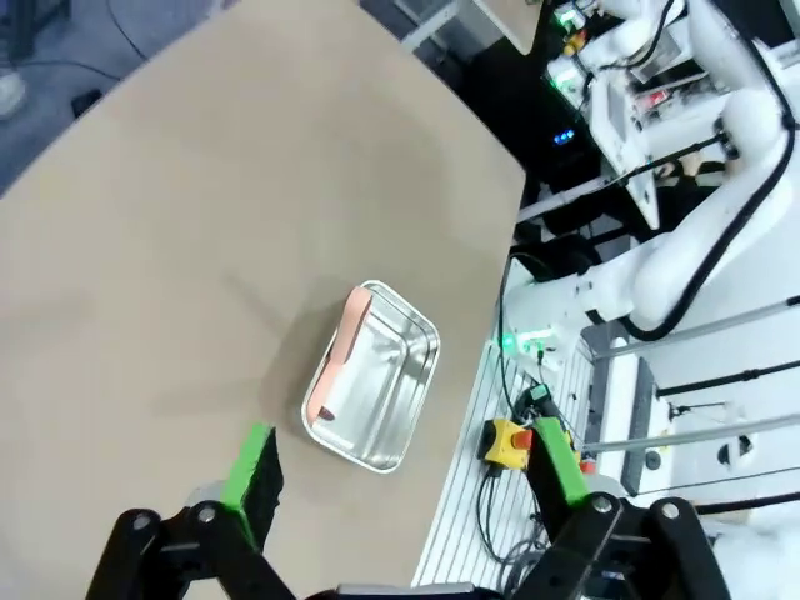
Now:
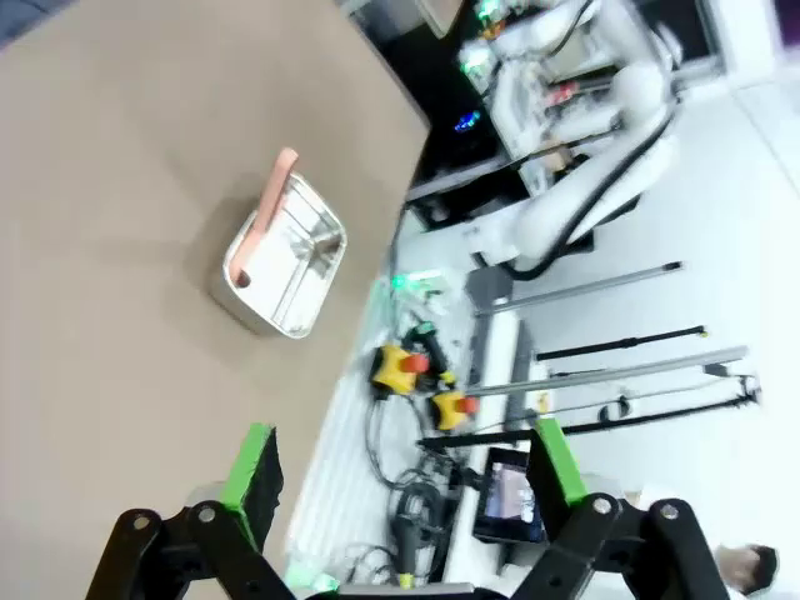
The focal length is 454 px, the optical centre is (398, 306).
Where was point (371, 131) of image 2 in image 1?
[464, 191]
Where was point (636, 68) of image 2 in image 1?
[746, 93]
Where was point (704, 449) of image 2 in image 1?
out of view
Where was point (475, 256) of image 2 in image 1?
[590, 314]
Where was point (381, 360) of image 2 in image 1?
[492, 436]
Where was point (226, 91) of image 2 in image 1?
[288, 183]
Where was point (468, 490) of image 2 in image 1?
hidden
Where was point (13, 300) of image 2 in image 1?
[74, 468]
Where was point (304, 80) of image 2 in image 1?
[379, 147]
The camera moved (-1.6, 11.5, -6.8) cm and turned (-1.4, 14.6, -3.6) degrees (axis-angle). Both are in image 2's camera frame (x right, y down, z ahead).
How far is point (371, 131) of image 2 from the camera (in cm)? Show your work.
In image 1: (464, 191)
Lens distortion: too large to triangulate
Estimated depth ≈ 78.8 cm
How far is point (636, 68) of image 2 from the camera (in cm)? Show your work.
In image 1: (746, 93)
Lens distortion: too large to triangulate
Estimated depth ≈ 65.0 cm
